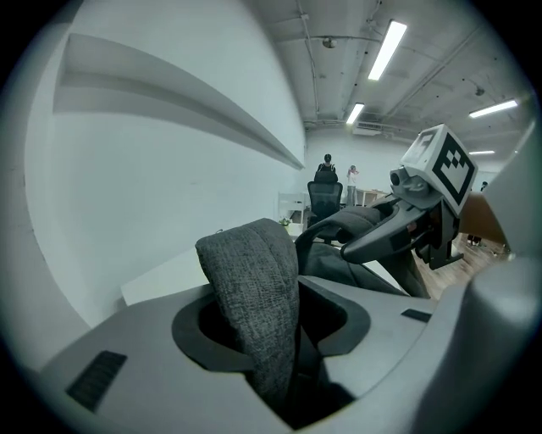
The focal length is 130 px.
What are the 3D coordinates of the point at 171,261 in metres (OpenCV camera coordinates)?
(-0.428, 0.194, 0.451)

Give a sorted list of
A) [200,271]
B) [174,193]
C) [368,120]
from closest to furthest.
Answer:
[200,271], [174,193], [368,120]

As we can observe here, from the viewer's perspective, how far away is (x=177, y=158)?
486 mm

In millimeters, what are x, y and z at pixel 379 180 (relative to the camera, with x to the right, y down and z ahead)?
(4186, -1366, 3975)

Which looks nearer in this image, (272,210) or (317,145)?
(272,210)

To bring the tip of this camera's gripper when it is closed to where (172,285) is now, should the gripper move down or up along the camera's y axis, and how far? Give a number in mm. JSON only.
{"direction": "down", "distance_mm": 178}

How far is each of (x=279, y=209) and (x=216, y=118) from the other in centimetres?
145.2

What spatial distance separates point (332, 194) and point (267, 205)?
3.250ft

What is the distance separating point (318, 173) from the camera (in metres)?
1.792

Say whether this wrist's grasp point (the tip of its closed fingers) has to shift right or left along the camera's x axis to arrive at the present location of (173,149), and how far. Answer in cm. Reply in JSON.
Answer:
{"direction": "left", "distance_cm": 45.0}

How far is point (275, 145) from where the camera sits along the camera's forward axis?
1.592m

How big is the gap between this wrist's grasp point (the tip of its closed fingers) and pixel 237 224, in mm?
969

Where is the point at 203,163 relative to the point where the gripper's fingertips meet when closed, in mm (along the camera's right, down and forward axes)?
(-388, -353, 532)

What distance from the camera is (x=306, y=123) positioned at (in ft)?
13.073

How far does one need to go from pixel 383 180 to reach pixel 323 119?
3225 millimetres

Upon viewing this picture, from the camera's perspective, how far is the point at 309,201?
1904 millimetres

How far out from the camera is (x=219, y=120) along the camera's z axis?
2.265 ft

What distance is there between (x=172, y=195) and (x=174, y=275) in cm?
34.6

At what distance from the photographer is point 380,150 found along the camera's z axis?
368.7 cm

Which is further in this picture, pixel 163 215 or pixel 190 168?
pixel 190 168

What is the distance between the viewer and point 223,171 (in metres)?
0.819

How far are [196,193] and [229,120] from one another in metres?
0.581

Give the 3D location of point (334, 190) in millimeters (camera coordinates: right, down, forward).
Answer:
(944, -387, 1765)

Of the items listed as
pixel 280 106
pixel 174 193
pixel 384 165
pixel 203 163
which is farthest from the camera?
pixel 384 165

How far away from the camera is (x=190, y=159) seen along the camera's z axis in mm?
558

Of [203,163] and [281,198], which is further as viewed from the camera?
[281,198]

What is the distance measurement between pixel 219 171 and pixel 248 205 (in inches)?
18.50
